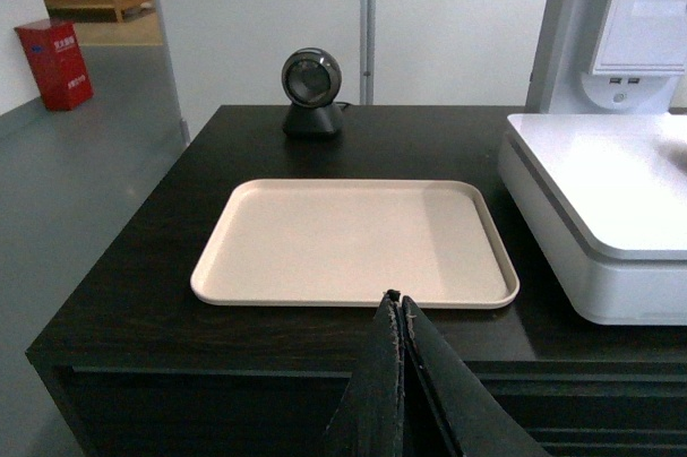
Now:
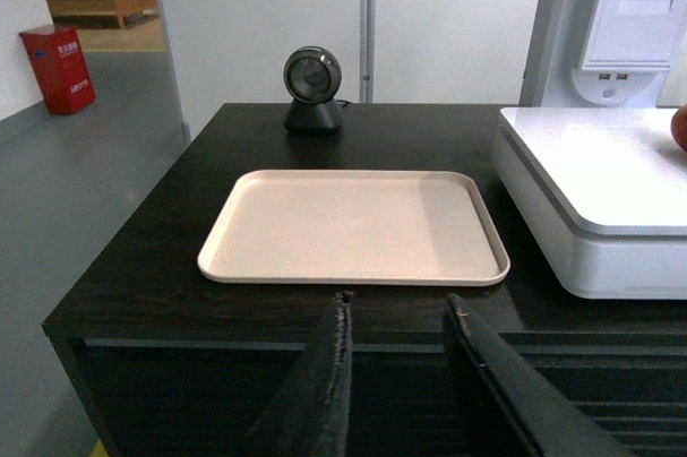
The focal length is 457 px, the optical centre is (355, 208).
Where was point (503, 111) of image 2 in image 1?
[509, 118]
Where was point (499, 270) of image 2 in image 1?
[508, 292]
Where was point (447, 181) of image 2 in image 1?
[452, 191]
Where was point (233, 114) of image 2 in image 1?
[230, 118]
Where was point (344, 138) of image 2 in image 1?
[344, 143]
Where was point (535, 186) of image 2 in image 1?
[546, 201]
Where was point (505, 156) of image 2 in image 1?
[512, 166]
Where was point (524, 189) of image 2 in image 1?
[533, 203]
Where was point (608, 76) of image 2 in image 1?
[619, 80]
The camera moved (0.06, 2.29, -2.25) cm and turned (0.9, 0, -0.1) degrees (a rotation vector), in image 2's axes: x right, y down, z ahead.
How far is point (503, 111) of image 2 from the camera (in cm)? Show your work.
Same point in image 1: (509, 118)
Lens distortion: small
Without the rotation = (509, 118) rotated by (-0.9, 0, 0.1) degrees = (509, 126)
Disparity in y = 126 - 111 = 15 px
Pixels from centre = 126 - 208 = -82 px
Depth = (focal length * move down - pixels from centre * move ahead) / disparity = (457 * 2.29 - (-82) * (-2.25)) / 15 = (1046.53 - 184.5) / 15 = 862.03 / 15 = 57.5 cm
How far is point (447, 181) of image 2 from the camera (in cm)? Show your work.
Same point in image 1: (452, 191)
Lens distortion: small
Without the rotation = (452, 191) rotated by (-0.9, 0, 0.1) degrees = (452, 198)
Disparity in y = 198 - 181 = 17 px
Pixels from centre = 198 - 208 = -10 px
Depth = (focal length * move down - pixels from centre * move ahead) / disparity = (457 * 2.29 - (-10) * (-2.25)) / 17 = (1046.53 - 22.5) / 17 = 1024.03 / 17 = 60.2 cm
